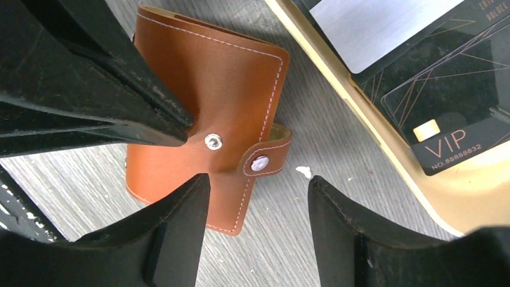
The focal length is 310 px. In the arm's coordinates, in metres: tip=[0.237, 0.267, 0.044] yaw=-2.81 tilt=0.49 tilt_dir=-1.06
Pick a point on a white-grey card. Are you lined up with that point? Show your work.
White-grey card: at (383, 5)
Where the gripper would land: (256, 179)
Gap right in the picture ~ 0.052 m
Gap up in the picture ~ 0.080 m
Picture right, in the arm's axes = (cos(yaw), sin(yaw)) = (cos(-2.81), sin(-2.81)) = (-0.946, -0.326)
Picture up, in the arm's axes = (-sin(yaw), cos(yaw)) = (0.326, -0.946)
Move = gap right * picture right + gap up * picture up = 0.052 * (-0.946, -0.326) + 0.080 * (0.326, -0.946) = (-0.023, -0.093) m
Target = tip + move = (0.237, 0.267) + (-0.023, -0.093) = (0.214, 0.174) m
Distance to move = sqrt((-0.023)**2 + (-0.093)**2) = 0.096 m
Lined up (within 0.02 m)? 0.096 >= 0.02, so no
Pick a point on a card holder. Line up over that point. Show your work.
Card holder: at (219, 68)
Where the gripper would land: (256, 179)
Gap right in the picture ~ -0.017 m
Gap up in the picture ~ 0.054 m
Picture right, in the arm's axes = (cos(yaw), sin(yaw)) = (cos(-2.81), sin(-2.81)) = (-0.946, -0.326)
Picture up, in the arm's axes = (-sin(yaw), cos(yaw)) = (0.326, -0.946)
Move = gap right * picture right + gap up * picture up = -0.017 * (-0.946, -0.326) + 0.054 * (0.326, -0.946) = (0.034, -0.046) m
Target = tip + move = (0.237, 0.267) + (0.034, -0.046) = (0.271, 0.221) m
Distance to move = sqrt(0.034**2 + (-0.046)**2) = 0.057 m
Lined up before the move (within 0.02 m)? 0.057 >= 0.02, so no
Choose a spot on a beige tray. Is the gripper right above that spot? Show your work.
Beige tray: at (501, 189)
Where the gripper would land: (256, 179)
Gap right in the picture ~ 0.126 m
Gap up in the picture ~ -0.008 m
Picture right, in the arm's axes = (cos(yaw), sin(yaw)) = (cos(-2.81), sin(-2.81)) = (-0.946, -0.326)
Picture up, in the arm's axes = (-sin(yaw), cos(yaw)) = (0.326, -0.946)
Move = gap right * picture right + gap up * picture up = 0.126 * (-0.946, -0.326) + (-0.008) * (0.326, -0.946) = (-0.122, -0.034) m
Target = tip + move = (0.237, 0.267) + (-0.122, -0.034) = (0.115, 0.233) m
Distance to move = sqrt((-0.122)**2 + (-0.034)**2) = 0.127 m
Lined up (within 0.02 m)? 0.127 >= 0.02, so no
